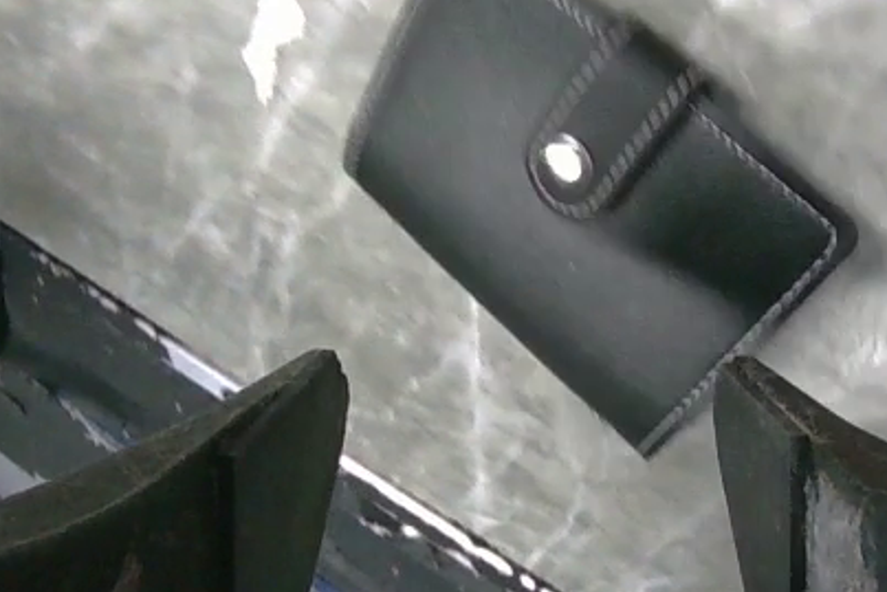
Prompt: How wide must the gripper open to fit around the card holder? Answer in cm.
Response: My estimate is 10 centimetres.

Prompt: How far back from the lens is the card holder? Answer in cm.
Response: Somewhere near 18 centimetres.

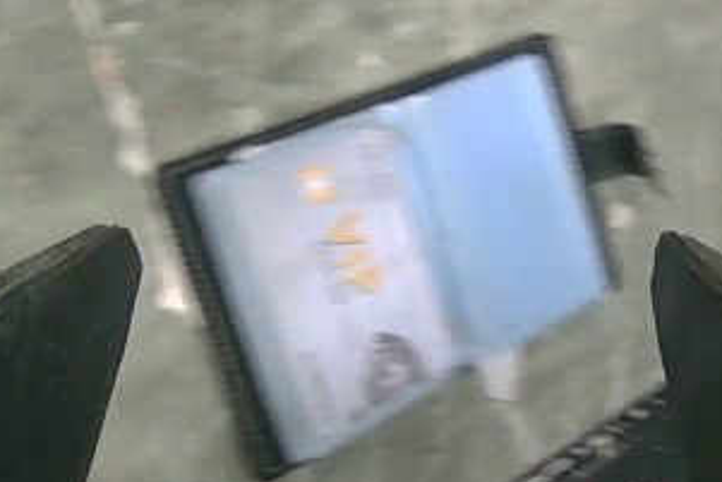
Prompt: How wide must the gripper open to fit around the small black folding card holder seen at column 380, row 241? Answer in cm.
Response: My estimate is 10 centimetres.

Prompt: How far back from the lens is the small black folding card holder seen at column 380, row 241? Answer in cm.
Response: Somewhere near 30 centimetres.

